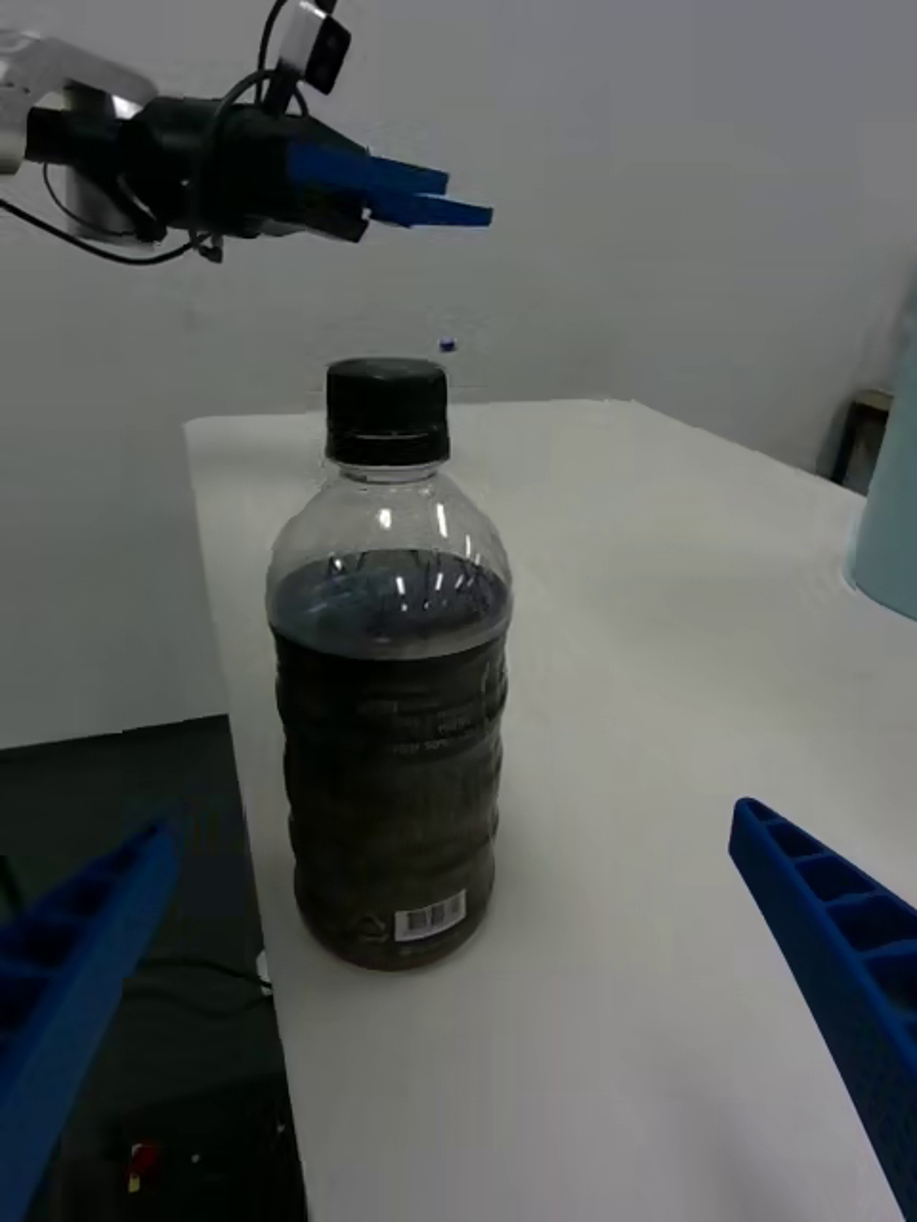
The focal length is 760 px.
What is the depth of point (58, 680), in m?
1.51
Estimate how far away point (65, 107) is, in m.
0.52
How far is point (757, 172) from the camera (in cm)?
150.2
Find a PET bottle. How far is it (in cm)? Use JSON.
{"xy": [392, 688], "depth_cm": 18.6}
